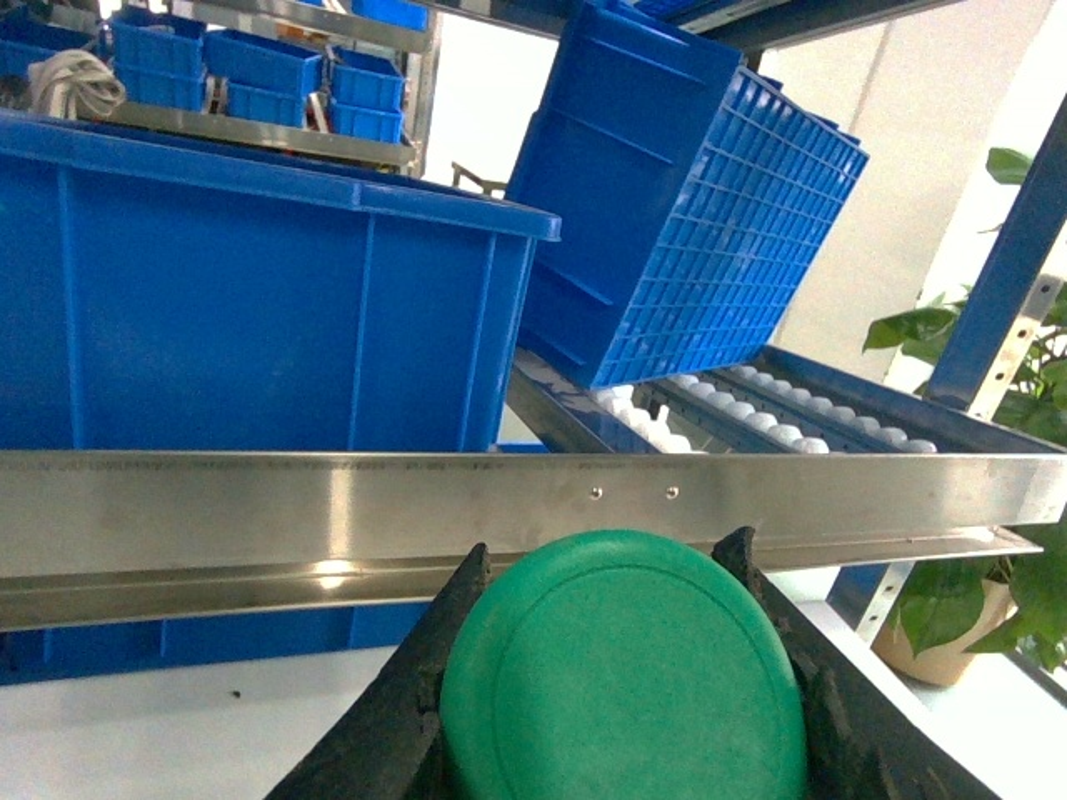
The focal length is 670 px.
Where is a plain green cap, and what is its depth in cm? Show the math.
Pixel: (617, 670)
Opposite edges: (449, 665), (789, 665)
Size in the image = 789 − 449 = 340 px
Actual size ≈ 3.5 cm
Depth = focal length × actual size ÷ size in the image = 670 × 3.5 ÷ 340 = 6.9 cm
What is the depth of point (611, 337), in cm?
66.7
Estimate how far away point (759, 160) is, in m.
0.686
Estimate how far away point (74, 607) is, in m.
0.342
